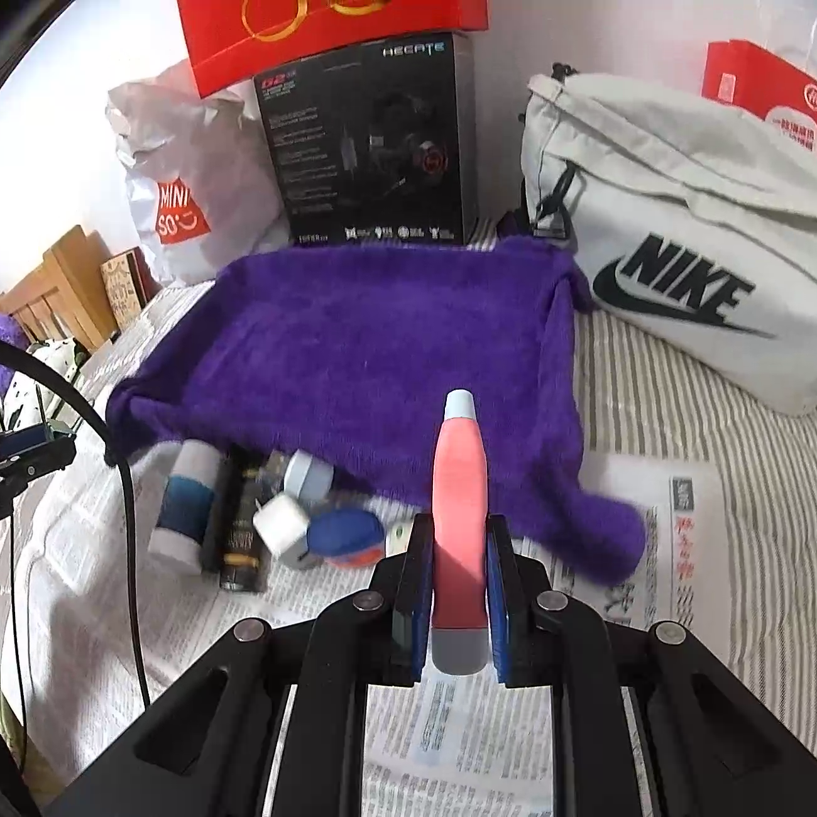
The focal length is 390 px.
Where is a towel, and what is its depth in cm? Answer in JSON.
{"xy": [334, 352], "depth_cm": 27.8}
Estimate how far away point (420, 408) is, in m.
0.240
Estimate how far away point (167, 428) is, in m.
0.224
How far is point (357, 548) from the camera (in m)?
0.163
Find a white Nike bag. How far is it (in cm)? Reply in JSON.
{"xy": [704, 228], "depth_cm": 19.3}
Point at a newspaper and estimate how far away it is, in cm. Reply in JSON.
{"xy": [450, 744], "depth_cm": 12.6}
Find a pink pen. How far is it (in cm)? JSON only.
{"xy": [460, 633], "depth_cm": 9.9}
